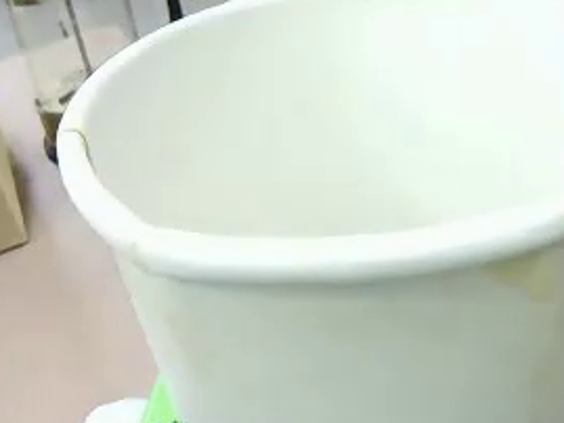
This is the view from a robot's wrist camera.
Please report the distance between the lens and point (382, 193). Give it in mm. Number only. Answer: 146
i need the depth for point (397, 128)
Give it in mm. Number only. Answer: 142
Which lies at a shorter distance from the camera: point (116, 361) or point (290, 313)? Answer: point (290, 313)
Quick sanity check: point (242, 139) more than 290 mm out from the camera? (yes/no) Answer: No
